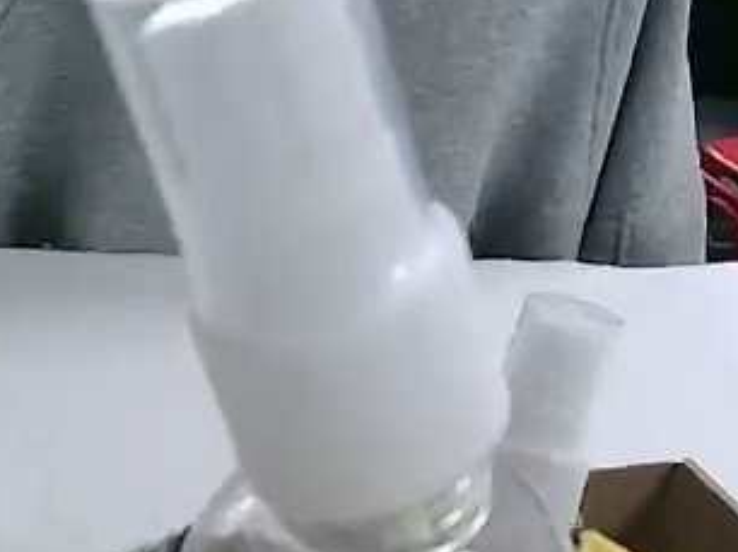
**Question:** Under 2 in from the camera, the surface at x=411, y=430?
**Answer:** no

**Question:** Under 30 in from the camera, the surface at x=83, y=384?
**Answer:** yes

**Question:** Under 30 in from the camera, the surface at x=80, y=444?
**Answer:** yes

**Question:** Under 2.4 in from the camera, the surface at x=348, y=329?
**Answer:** no

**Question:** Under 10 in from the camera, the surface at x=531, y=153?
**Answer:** no

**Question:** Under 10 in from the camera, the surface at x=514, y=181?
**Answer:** no

